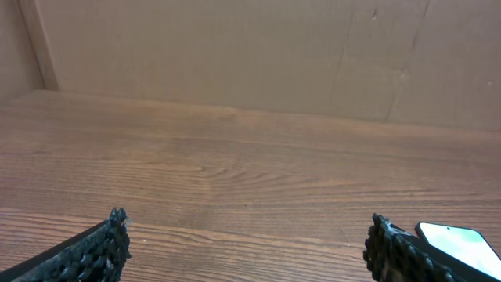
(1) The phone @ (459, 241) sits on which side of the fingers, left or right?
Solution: right
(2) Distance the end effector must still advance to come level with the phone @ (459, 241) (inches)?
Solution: 5.8
